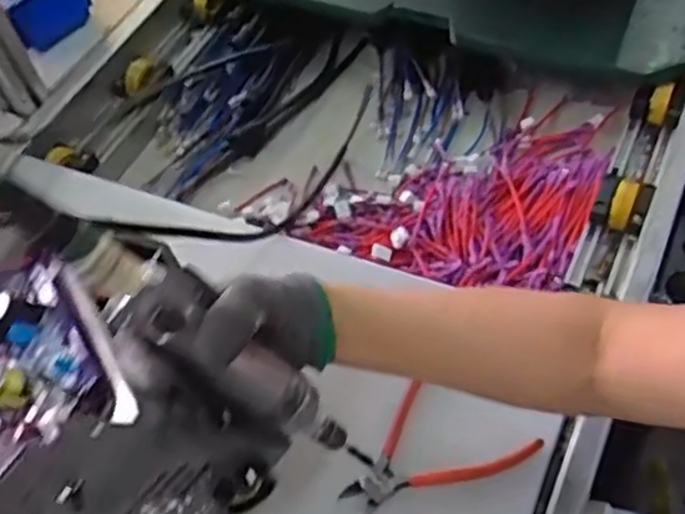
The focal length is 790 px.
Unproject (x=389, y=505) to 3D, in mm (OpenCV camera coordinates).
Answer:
(37, 192, 611)

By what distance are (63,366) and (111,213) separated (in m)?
0.364

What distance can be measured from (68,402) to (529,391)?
274mm

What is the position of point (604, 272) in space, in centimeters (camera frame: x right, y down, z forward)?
(24.5, 1.5, 73.1)

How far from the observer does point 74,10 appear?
0.913 m

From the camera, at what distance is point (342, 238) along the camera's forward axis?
78.6cm

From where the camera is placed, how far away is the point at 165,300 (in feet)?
1.449

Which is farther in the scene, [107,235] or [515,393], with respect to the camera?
[515,393]

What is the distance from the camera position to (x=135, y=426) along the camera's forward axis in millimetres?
430

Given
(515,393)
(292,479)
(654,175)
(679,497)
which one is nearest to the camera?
(515,393)

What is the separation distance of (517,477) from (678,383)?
0.687 feet

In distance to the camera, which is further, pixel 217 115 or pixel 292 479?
pixel 217 115

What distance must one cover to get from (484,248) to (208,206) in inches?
11.81

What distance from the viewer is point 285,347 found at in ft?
1.629

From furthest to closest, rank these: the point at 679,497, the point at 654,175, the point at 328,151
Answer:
1. the point at 679,497
2. the point at 328,151
3. the point at 654,175

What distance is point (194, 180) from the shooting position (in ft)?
2.880

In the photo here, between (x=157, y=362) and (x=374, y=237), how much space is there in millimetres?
364

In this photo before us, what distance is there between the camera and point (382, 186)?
84.0 cm

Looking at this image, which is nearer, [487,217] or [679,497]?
[487,217]

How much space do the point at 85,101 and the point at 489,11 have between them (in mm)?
482

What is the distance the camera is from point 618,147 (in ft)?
2.649

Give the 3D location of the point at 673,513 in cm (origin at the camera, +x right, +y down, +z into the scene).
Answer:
(41.7, 32.4, 98.1)

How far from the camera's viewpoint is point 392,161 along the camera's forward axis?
2.837 ft
